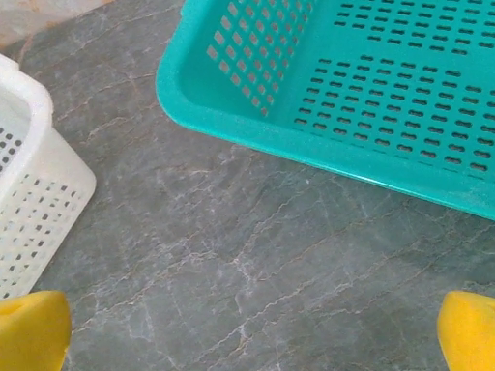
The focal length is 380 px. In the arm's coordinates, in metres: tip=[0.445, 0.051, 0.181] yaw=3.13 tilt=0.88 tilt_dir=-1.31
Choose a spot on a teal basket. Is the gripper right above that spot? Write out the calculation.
Teal basket: at (392, 64)
Spot straight below the gripper: (332, 313)
Offset right in the image: about 0.058 m
Offset up in the image: about 0.174 m
Image right, in the arm's axes = (cos(yaw), sin(yaw)) = (cos(3.13), sin(3.13)) = (-1.000, 0.012)
Image up, in the arm's axes = (-sin(yaw), cos(yaw)) = (-0.012, -1.000)
Move = offset right * image right + offset up * image up = 0.058 * (-1.000, 0.012) + 0.174 * (-0.012, -1.000) = (-0.060, -0.173) m
New position = tip + move = (0.445, 0.051) + (-0.060, -0.173) = (0.385, -0.122) m
Length of the move = sqrt((-0.060)^2 + (-0.173)^2) = 0.183 m
Lined up (within 0.02 m)? 0.183 >= 0.02, so no
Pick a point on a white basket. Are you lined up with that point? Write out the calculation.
White basket: at (15, 186)
Spot straight below the gripper: (332, 313)
Offset right in the image: about -0.156 m
Offset up in the image: about 0.065 m
Image right, in the arm's axes = (cos(yaw), sin(yaw)) = (cos(3.13), sin(3.13)) = (-1.000, 0.012)
Image up, in the arm's axes = (-sin(yaw), cos(yaw)) = (-0.012, -1.000)
Move = offset right * image right + offset up * image up = -0.156 * (-1.000, 0.012) + 0.065 * (-0.012, -1.000) = (0.155, -0.067) m
New position = tip + move = (0.445, 0.051) + (0.155, -0.067) = (0.600, -0.016) m
Length of the move = sqrt(0.155^2 + (-0.067)^2) = 0.169 m
Lined up (within 0.02 m)? 0.169 >= 0.02, so no
